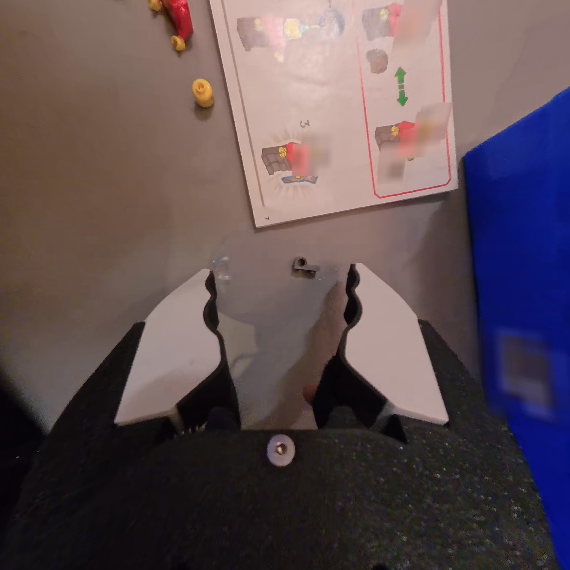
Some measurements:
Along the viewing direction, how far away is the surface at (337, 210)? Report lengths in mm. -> 147 millimetres.
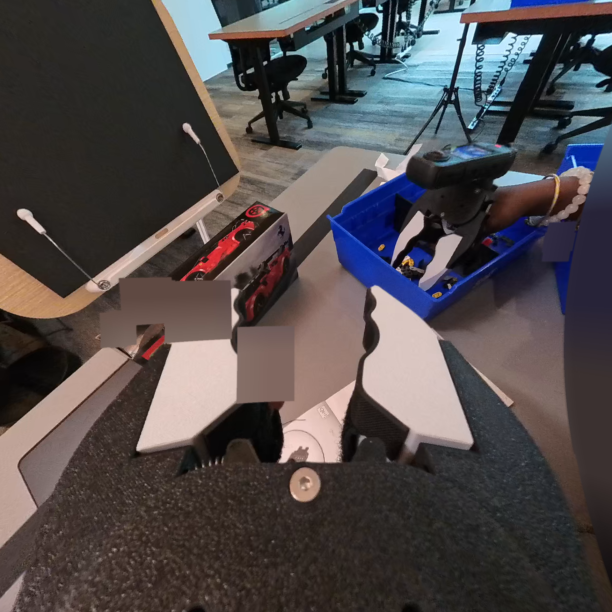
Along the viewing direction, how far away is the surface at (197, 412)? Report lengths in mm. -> 68 millimetres.
